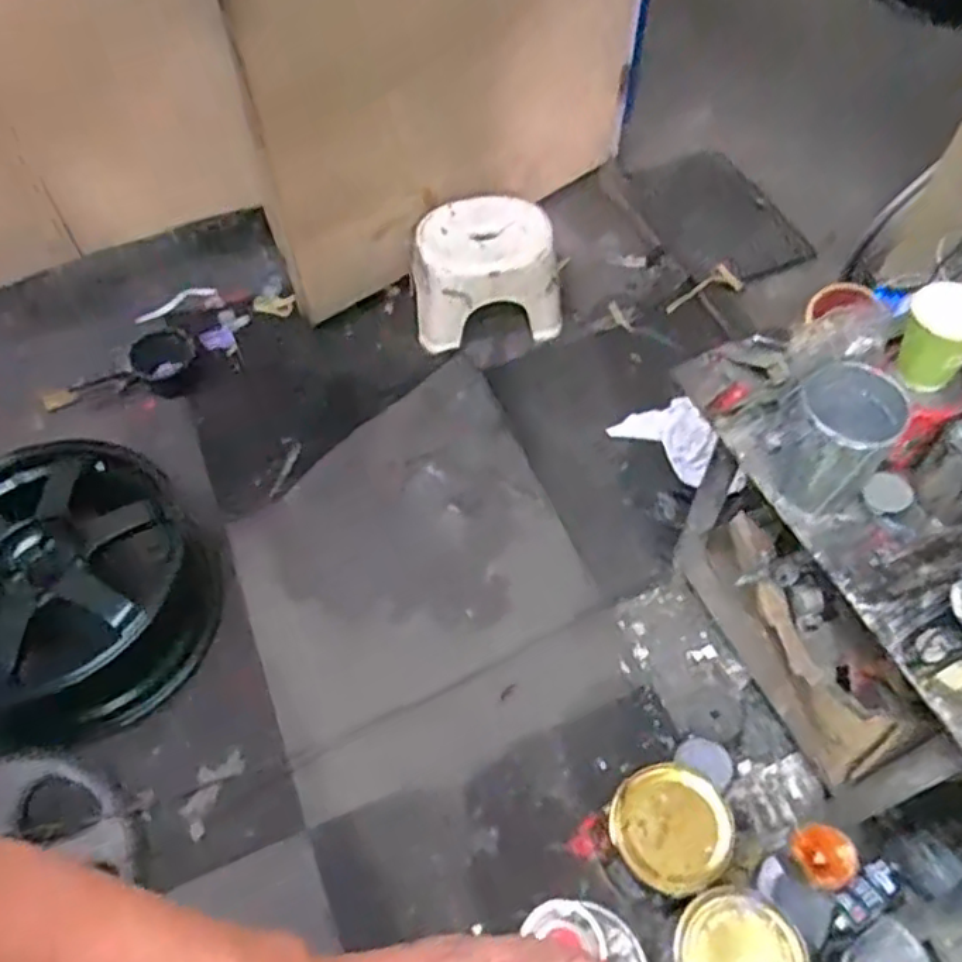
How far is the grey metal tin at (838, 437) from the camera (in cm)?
89.1
